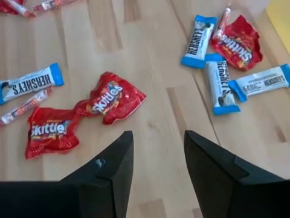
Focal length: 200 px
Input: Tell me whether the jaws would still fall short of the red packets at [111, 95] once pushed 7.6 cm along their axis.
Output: yes
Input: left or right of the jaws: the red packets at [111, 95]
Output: Looks like left.
